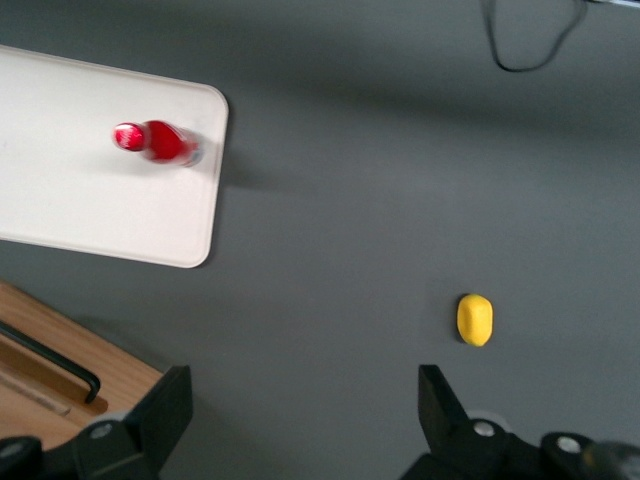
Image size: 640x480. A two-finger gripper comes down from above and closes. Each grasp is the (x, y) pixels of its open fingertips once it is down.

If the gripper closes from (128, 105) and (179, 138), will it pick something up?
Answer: No

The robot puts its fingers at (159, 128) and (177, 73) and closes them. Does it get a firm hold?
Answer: No

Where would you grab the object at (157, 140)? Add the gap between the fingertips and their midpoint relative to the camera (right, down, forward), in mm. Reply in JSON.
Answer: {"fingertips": [[145, 164], [154, 116]], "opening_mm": 53, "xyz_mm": [-193, -110, 424]}

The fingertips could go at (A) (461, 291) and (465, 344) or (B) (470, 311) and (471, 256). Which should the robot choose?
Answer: A

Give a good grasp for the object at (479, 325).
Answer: [[446, 324], [496, 308]]

